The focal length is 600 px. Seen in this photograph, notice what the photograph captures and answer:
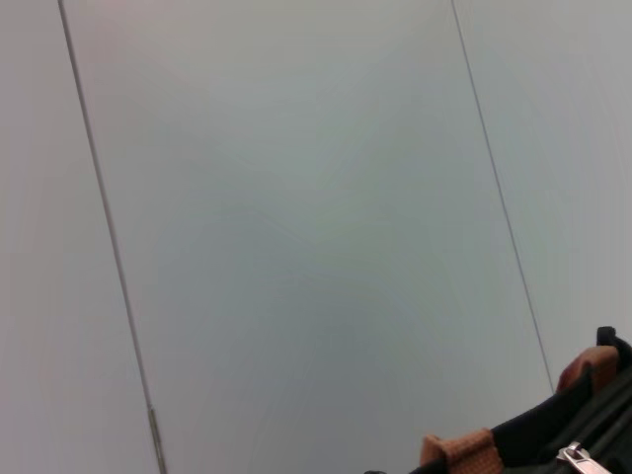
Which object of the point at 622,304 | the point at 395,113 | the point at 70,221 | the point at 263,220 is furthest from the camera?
the point at 622,304

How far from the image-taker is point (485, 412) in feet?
1.815

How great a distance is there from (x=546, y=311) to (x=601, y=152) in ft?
0.702

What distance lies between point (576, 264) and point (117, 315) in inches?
18.62

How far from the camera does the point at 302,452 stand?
1.534 ft

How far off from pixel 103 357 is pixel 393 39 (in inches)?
15.36

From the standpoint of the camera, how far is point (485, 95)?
2.052 ft

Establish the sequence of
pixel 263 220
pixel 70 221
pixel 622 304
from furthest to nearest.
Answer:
pixel 622 304 → pixel 263 220 → pixel 70 221

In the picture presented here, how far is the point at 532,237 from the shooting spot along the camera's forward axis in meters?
0.621

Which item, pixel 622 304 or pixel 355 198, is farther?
pixel 622 304

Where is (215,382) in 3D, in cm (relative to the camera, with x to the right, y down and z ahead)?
(-6.9, 10.6, 44.7)

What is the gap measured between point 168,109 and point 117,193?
0.079m

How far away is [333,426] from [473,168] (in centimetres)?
28.9

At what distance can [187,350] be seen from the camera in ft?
1.451

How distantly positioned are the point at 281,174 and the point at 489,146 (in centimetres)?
23.9

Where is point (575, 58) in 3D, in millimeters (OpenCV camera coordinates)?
(306, -209, 700)

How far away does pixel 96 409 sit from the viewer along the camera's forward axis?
16.14 inches

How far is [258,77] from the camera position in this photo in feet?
1.668

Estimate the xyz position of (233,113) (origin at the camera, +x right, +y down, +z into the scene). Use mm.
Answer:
(-62, -104, 493)

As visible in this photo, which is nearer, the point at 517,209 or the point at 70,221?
the point at 70,221

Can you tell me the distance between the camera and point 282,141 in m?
0.509

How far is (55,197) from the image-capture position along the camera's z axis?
0.422 metres

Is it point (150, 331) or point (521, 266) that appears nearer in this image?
point (150, 331)
